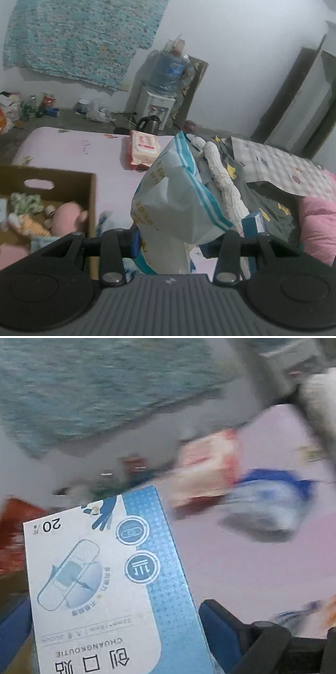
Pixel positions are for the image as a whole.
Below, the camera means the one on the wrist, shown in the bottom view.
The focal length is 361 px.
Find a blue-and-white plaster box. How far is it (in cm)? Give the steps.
Position in the image: (109, 592)
Opposite edges: (35, 638), (190, 593)
Size in pixels = sqrt((190 - 35)**2 + (638 - 593)**2) = 161 px
True size ~ 5.8 cm
Depth = focal length * true size / size in pixels = 361 * 5.8 / 161 = 13.0 cm
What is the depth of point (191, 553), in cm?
55.0
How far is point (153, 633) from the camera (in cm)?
11.9
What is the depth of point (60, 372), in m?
1.774
